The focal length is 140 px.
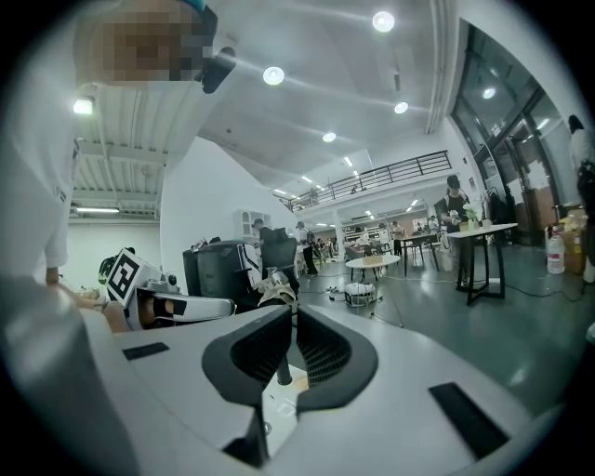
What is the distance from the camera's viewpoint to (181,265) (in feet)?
4.980

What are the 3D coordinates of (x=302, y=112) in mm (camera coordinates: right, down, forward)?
(231, -4689, 4298)

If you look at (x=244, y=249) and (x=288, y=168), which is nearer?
(x=244, y=249)

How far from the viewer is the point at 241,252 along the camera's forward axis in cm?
168.4

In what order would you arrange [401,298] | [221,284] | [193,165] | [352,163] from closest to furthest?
[221,284] → [401,298] → [193,165] → [352,163]

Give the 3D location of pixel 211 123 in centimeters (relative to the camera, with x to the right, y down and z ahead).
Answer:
(-336.2, -451.5, 415.9)

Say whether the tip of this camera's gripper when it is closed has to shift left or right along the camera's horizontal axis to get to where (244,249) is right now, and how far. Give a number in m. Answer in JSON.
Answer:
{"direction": "left", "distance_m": 0.668}

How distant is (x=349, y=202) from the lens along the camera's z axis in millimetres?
6123

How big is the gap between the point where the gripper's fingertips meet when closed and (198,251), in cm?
188.3

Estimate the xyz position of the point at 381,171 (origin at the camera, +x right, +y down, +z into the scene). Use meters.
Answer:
(3.749, -2.892, 5.330)

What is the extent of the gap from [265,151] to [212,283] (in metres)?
6.695

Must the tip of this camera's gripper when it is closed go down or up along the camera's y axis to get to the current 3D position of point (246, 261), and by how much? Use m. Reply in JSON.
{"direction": "down", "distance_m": 0.262}

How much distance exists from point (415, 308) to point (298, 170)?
791.5cm

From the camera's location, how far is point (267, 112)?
164.19 inches

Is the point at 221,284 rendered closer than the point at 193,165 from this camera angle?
Yes

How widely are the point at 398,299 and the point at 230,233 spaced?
11.104 feet

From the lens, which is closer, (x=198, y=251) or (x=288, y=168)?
(x=198, y=251)

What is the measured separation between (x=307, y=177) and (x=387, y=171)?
4.309 metres

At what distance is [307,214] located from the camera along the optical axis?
752.5 centimetres

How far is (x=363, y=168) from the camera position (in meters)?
6.808

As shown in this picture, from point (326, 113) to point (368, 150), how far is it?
9.334 feet

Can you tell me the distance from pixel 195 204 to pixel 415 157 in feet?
25.129

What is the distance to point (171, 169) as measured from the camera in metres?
1.521

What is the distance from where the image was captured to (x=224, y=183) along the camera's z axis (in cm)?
310.8

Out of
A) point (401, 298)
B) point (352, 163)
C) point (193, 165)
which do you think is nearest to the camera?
point (401, 298)

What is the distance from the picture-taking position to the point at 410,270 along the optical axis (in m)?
2.861

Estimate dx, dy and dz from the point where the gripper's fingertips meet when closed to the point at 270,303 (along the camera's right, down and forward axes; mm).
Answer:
(-231, 546, 1082)
